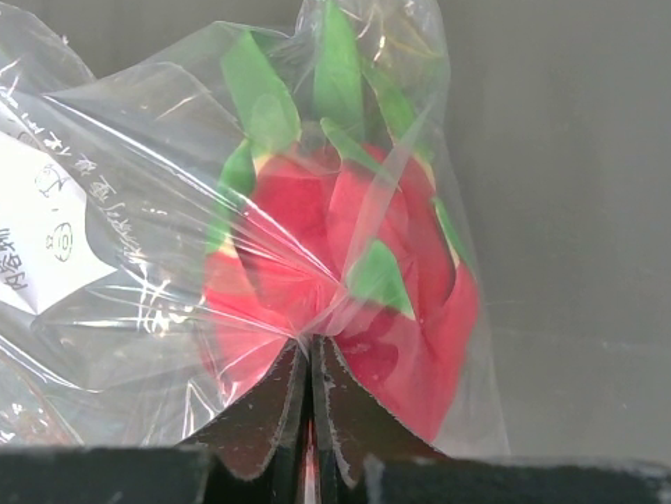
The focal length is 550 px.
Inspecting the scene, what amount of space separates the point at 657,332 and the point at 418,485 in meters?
0.23

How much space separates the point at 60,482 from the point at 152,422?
0.26 m

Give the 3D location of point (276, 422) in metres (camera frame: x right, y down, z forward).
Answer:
(-0.010, 0.028, 0.089)

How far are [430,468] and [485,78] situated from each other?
22.9 centimetres

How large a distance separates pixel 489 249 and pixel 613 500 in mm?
210

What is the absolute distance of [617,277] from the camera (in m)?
0.23

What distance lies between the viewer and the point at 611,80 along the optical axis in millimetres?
228

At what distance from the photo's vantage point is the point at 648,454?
8.82 inches

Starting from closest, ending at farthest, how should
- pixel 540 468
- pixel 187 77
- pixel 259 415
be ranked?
pixel 540 468, pixel 259 415, pixel 187 77

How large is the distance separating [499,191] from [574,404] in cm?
9.6

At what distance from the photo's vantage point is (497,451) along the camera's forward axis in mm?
235

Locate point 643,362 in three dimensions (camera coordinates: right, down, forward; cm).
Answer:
(12.7, 4.6, 22.4)

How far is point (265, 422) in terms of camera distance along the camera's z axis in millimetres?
89

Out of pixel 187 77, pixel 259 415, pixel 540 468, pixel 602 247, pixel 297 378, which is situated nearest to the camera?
pixel 540 468

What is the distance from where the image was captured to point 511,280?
235 millimetres

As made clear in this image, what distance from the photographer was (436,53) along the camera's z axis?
23.9 centimetres

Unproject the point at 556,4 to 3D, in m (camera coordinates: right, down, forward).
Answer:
(0.092, -0.103, 0.232)

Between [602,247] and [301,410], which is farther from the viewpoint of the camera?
[602,247]

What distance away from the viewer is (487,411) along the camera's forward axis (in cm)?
23.6

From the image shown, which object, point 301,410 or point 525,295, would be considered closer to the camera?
point 301,410

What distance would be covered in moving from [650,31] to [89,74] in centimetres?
25.5

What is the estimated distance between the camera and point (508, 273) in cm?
23.5

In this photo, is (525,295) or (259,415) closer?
(259,415)
